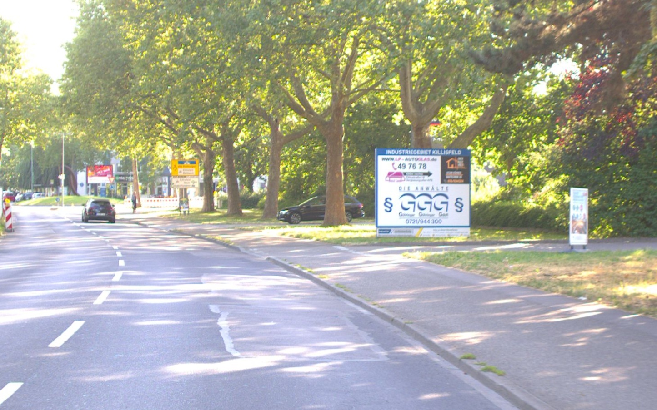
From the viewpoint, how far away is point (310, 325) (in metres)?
18.8

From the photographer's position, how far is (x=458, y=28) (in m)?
44.5

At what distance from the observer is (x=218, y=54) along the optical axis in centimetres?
6369

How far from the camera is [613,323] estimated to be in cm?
1840

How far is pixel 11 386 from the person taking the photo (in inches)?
482

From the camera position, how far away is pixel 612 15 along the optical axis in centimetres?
2927

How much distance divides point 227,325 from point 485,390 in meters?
6.09

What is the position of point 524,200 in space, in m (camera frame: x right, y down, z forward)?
(8.95, -0.19, 71.27)

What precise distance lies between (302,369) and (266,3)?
123 feet

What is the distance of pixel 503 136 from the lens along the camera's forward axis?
66.1 meters

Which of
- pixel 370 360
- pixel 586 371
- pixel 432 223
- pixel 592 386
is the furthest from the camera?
pixel 432 223

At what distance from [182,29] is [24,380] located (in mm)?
54942

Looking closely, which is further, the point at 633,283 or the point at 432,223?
the point at 432,223

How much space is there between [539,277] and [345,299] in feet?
14.8

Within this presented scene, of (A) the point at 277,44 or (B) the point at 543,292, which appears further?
(A) the point at 277,44

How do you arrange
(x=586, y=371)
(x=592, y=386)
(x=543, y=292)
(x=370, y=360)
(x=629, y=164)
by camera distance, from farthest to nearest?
(x=629, y=164) > (x=543, y=292) > (x=370, y=360) > (x=586, y=371) > (x=592, y=386)

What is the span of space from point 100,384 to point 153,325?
5.82 meters

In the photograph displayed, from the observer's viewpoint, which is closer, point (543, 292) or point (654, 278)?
point (543, 292)

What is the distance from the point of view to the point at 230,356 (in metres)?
14.9

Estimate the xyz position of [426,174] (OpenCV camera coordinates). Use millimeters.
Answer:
(3134, -976, 49778)

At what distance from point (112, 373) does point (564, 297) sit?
1153 centimetres

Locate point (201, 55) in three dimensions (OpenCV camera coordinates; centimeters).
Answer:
(-590, -689, 7194)

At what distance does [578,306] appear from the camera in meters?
21.1
